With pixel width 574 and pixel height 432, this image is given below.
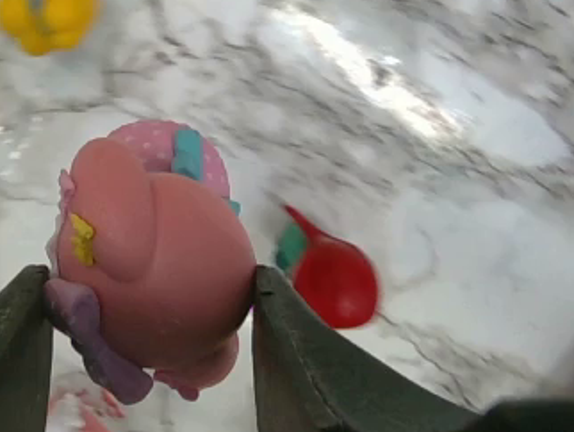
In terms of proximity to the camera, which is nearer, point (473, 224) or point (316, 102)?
point (316, 102)

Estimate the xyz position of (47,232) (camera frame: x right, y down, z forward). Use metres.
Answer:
(-0.097, 0.007, 0.274)

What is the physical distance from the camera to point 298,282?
0.256m

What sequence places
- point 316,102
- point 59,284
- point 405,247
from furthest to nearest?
point 405,247 → point 316,102 → point 59,284

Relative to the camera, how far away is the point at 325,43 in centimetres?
27.1

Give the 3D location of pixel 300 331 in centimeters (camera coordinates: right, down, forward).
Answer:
(0.2, 1.7, 10.6)

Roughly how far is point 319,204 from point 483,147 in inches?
2.76

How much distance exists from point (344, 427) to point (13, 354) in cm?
5.5

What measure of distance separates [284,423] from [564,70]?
236 mm

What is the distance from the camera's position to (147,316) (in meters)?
0.134

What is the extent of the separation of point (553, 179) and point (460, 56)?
6.8 centimetres

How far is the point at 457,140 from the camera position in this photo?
294mm

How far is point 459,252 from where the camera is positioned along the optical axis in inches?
12.22

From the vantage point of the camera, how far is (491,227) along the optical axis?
0.309 metres

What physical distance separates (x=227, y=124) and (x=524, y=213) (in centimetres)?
13.2

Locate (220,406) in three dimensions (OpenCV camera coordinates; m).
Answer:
(-0.030, 0.084, 0.314)

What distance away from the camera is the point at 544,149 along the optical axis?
0.302 m

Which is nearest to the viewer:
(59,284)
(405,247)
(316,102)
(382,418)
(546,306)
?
(382,418)

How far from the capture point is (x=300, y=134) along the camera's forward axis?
28.0 centimetres

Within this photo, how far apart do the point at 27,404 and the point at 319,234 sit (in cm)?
17.6

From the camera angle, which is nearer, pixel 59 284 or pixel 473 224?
pixel 59 284

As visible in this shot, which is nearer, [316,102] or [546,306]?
[316,102]

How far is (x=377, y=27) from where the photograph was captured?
0.894 ft
